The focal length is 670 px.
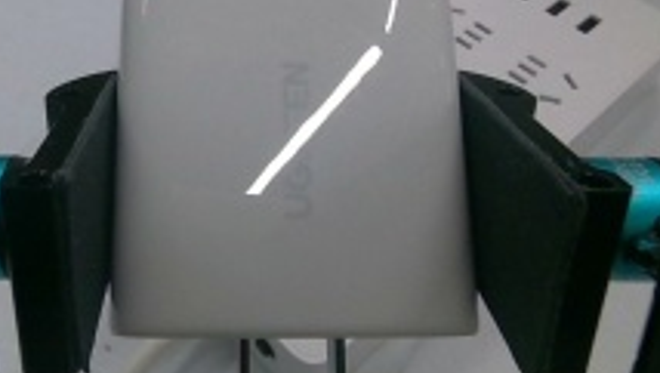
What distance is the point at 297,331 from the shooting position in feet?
0.294

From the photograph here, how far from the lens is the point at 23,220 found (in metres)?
0.070

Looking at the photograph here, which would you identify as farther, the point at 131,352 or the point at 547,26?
the point at 547,26

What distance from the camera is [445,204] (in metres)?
0.093

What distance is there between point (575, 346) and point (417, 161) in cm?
2.8

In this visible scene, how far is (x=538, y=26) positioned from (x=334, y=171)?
21.8cm

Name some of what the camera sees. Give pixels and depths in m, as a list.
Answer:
- white wall charger [288, 171]: 0.090 m

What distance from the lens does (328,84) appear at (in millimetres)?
92

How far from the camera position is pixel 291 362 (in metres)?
0.198

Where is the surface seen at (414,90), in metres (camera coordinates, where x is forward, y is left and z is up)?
(0.094, -0.011, 0.013)

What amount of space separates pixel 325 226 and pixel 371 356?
0.476 ft

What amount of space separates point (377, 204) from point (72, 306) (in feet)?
0.134

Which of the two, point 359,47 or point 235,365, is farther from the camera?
point 235,365

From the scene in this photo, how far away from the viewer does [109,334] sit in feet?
0.724

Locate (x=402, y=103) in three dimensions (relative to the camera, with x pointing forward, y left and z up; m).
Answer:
(0.094, -0.010, 0.012)

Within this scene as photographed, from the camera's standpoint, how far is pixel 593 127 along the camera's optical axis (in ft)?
0.859

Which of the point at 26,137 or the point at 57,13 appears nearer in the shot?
the point at 26,137

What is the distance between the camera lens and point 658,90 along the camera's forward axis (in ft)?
1.010
